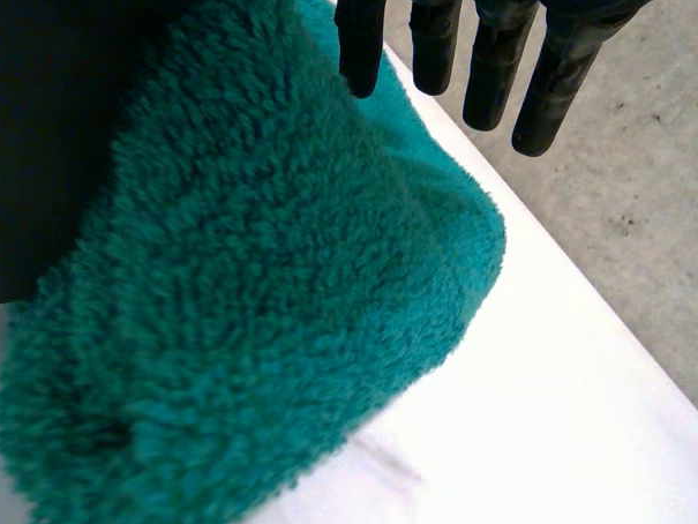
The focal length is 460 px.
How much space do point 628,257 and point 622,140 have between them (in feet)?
0.45

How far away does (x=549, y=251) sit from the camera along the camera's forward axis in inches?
19.90

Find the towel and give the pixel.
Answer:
(245, 305)

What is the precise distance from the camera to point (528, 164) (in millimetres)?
584

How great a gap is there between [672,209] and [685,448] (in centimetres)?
26.4

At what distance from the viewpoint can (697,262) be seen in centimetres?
49.4

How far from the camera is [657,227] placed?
0.51m

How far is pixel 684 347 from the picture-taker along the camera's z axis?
1.668ft

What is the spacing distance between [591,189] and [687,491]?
0.35m

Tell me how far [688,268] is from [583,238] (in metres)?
0.11

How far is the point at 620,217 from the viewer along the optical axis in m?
0.53

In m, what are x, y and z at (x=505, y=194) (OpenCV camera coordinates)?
(0.191, -0.082, 0.555)

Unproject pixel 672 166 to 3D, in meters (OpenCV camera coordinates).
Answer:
(0.357, -0.105, 0.500)

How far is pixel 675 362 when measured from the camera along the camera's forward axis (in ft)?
1.69

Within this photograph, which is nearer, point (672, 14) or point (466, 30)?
point (672, 14)

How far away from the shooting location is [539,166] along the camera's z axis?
0.58 m
